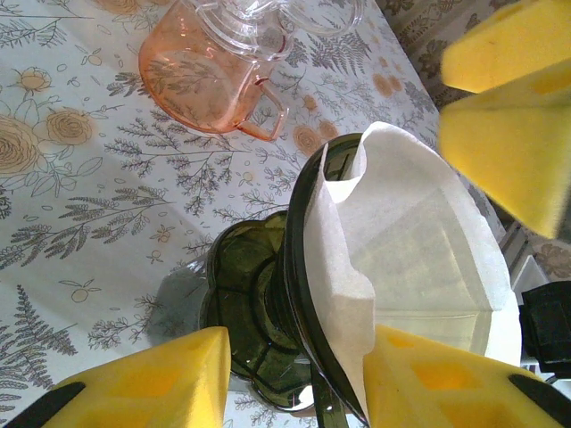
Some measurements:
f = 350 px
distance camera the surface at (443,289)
Maybe 152 millimeters.

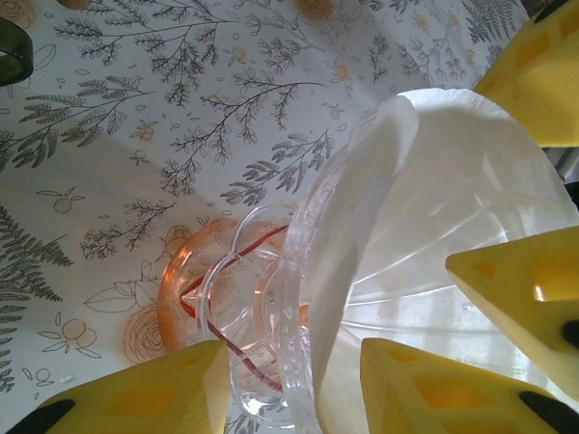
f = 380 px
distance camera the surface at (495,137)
Maybe 110 millimeters.

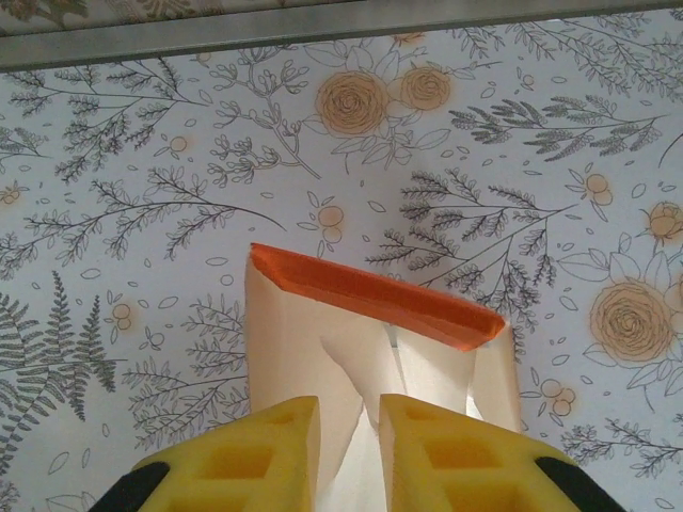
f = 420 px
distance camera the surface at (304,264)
Maybe 84 millimeters.

